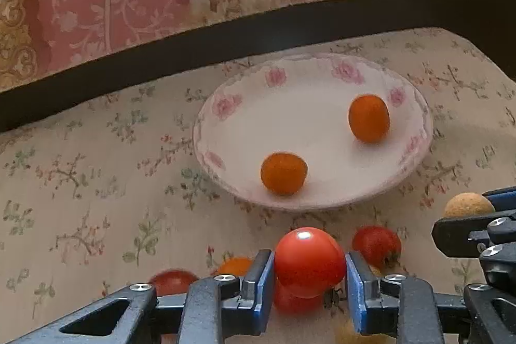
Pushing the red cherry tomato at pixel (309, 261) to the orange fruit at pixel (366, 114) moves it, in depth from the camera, farther
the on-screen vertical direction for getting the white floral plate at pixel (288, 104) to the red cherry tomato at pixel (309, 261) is down
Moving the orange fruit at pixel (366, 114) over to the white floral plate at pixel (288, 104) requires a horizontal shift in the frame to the left.
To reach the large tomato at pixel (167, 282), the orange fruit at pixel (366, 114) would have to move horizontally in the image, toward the left.
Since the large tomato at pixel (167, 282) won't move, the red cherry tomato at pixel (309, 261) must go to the left in the image to meet it.
